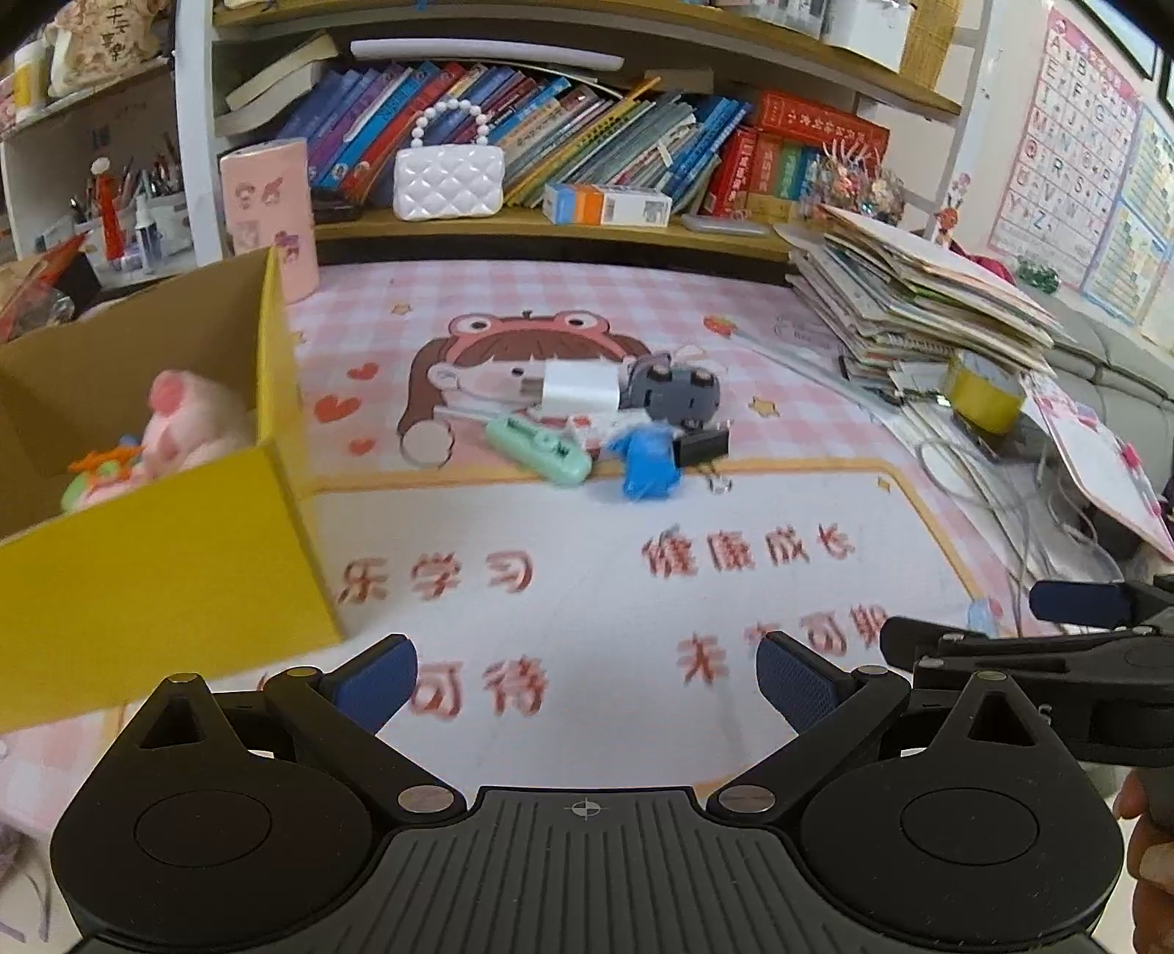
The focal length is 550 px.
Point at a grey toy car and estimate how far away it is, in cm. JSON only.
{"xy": [676, 390], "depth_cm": 36.4}
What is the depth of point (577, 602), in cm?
27.2
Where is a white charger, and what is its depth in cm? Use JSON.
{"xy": [580, 387], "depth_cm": 35.9}
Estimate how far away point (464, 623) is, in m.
0.255
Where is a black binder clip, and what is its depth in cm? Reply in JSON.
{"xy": [701, 446], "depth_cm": 34.9}
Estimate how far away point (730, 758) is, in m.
0.222
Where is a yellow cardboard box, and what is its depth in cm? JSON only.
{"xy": [162, 558], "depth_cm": 15.1}
